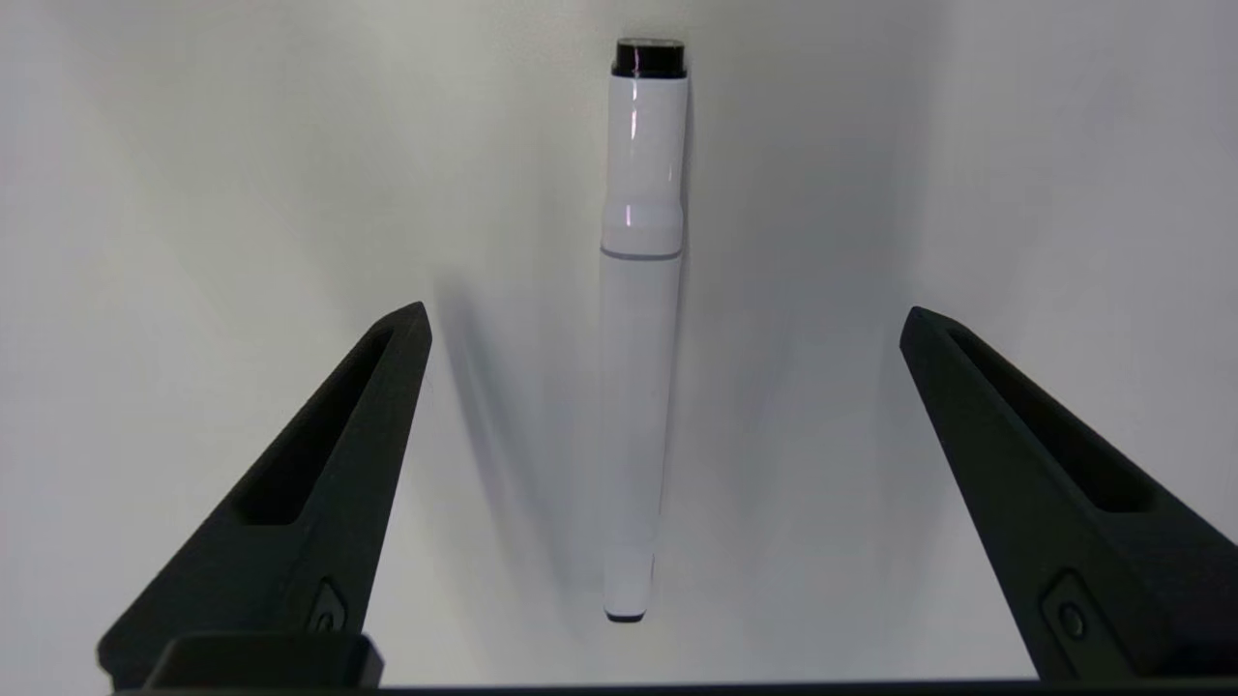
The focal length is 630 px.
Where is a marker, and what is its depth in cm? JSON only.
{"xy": [642, 214], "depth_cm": 12.3}
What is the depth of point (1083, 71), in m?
0.113
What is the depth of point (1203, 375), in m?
0.148
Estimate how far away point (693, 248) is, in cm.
13.6
